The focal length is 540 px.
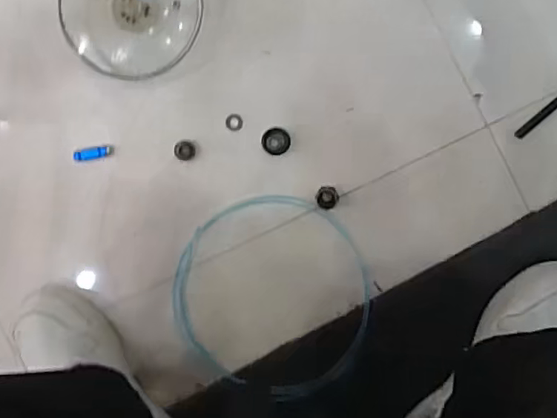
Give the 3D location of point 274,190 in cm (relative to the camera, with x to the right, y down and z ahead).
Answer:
(-0.5, -2.2, 60.1)

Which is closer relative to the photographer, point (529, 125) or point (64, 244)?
point (529, 125)

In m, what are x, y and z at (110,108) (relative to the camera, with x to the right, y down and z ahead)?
(-0.189, -0.114, 0.601)

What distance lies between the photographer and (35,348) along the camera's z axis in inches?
23.78

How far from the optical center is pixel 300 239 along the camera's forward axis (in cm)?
60.5

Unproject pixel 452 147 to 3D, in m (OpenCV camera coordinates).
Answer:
(0.188, -0.068, 0.581)

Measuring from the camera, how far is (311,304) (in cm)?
62.5

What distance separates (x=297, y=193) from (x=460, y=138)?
0.605 feet

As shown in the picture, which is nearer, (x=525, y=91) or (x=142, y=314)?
(x=525, y=91)

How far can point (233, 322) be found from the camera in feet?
2.085

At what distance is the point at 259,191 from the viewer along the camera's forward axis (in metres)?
0.603

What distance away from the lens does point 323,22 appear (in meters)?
0.561

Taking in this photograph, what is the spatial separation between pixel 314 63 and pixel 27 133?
0.340 metres

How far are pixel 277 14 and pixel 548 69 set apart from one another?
0.966ft

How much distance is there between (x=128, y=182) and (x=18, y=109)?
6.21 inches

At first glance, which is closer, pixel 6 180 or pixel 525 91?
pixel 525 91

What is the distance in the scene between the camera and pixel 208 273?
0.625m

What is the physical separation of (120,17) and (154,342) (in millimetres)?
366

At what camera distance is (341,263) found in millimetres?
608

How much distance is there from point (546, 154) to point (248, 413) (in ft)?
1.393

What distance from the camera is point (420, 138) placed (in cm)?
58.0
